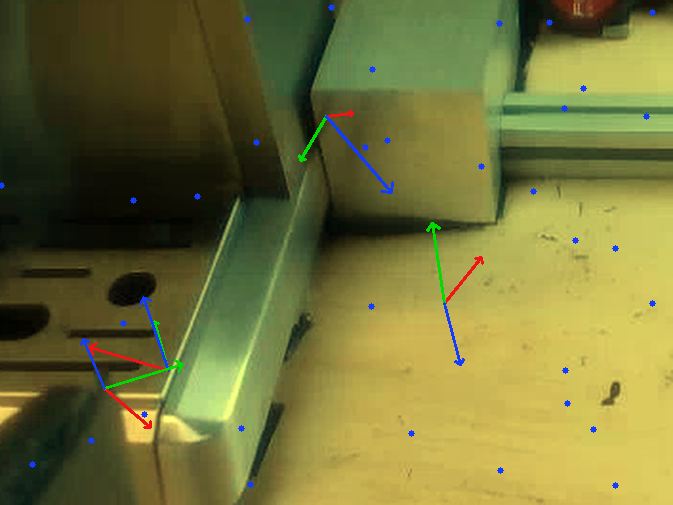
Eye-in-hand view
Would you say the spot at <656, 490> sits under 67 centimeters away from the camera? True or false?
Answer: true
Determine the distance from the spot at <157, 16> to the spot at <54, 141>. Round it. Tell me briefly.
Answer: Close to 8 centimeters.
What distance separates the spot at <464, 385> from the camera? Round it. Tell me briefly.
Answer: 47 centimeters or so.
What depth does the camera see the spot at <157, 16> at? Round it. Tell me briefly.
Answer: Close to 45 centimeters.
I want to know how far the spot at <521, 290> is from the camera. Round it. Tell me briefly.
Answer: It's about 50 centimeters away.
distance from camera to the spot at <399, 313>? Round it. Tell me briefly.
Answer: Looks like 51 centimeters.
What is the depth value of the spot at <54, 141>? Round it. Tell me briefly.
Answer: The spot at <54, 141> sits about 50 centimeters away.
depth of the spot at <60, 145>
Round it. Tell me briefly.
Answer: It's 50 centimeters away.
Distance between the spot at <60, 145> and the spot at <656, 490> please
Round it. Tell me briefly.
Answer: Around 28 centimeters, point to point.
